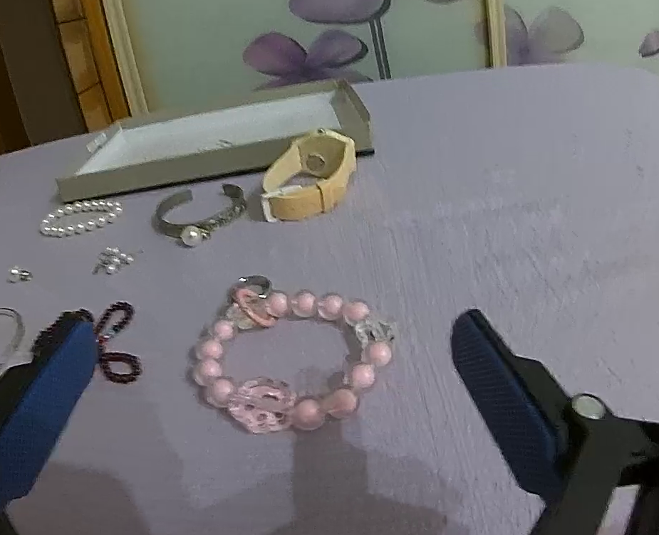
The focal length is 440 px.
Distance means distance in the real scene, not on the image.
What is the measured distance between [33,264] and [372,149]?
0.287 metres

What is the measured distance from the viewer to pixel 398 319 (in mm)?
203

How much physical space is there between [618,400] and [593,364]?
22 millimetres

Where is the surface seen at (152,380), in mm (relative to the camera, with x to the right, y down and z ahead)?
(-78, 54, 184)

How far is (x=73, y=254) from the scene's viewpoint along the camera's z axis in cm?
28.4

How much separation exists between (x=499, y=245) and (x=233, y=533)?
0.635ft

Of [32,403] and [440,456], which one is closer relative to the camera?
[32,403]

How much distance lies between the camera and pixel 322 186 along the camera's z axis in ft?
0.912

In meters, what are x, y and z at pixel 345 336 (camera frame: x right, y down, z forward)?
(0.007, 0.032, 0.198)

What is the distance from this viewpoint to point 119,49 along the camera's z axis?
773 millimetres

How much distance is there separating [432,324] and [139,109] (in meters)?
0.891

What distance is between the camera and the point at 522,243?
9.20 inches

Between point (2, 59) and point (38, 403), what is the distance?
218.5 cm

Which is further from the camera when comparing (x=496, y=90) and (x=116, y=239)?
(x=496, y=90)

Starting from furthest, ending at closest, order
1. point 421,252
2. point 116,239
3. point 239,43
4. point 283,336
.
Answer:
point 239,43, point 116,239, point 421,252, point 283,336

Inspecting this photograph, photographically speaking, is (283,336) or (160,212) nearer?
(283,336)

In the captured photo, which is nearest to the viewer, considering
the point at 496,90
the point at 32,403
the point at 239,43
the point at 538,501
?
the point at 32,403

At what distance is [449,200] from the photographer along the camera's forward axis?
0.282 metres

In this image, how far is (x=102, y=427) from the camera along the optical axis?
6.37 inches

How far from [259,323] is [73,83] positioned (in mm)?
2865

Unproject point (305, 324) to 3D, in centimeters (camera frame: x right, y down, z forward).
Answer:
(-1.1, 2.7, 20.6)

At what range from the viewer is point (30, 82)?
1.760m

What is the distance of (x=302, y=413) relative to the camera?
6.19 inches
